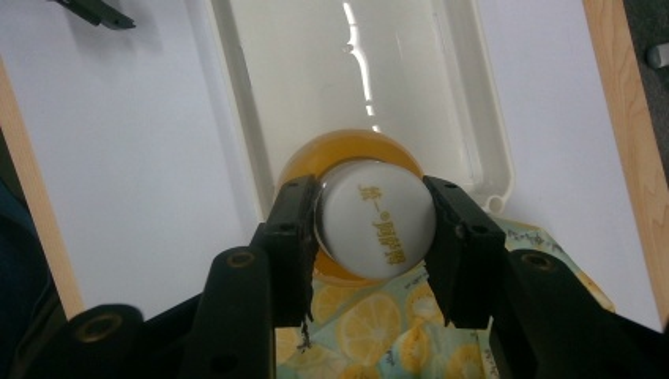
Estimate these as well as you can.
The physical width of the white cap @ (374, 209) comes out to 0.03 m.
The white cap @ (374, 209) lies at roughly 0.09 m from the camera.
